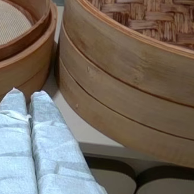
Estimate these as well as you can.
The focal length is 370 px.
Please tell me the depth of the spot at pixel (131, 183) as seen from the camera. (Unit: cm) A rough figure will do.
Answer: 39 cm.
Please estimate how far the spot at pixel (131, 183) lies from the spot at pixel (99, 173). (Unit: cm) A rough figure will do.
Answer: 3 cm.
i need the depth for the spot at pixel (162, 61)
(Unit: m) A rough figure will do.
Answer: 0.30 m.
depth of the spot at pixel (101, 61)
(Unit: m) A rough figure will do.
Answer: 0.33 m.
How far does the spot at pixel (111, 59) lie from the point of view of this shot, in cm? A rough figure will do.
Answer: 32 cm.
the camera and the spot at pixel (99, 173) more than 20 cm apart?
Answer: Yes.
